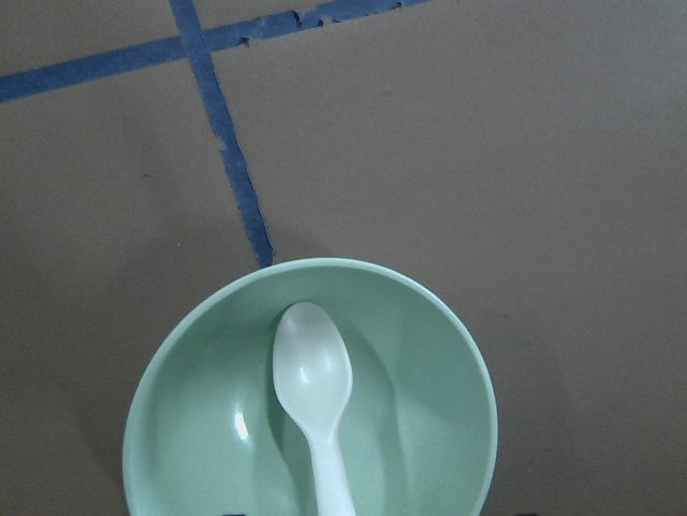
**Question:** What's the range from the camera to pixel 321,392? [centimeters]
**Answer:** 20.9

**Question:** Compare the depth of pixel 574,329 and the scoop @ 311,371; which is closer to the camera?
**Answer:** scoop @ 311,371

**Question:** How far away does pixel 583,328 sit from the point where this was shot? [centimeters]
**Answer:** 26.3

**Question:** Estimate the extra distance from the camera to pixel 522,238 compared with the bowl @ 428,409. [centimeters]
**Answer:** 3.4

**Question:** What distance is there between pixel 321,392 and pixel 574,329? [centimeters]
**Answer:** 14.2

**Question:** How much distance separates the camera from pixel 209,237? [centimeters]
**Answer:** 21.9

**Question:** From where this photo was taken, how far away is pixel 326,349? [centimeters]
**Answer:** 21.2

**Question:** What's the as-the-crow-flies distance from the bowl @ 428,409 to the scoop @ 311,371? [centimeters]
**Answer:** 5.5

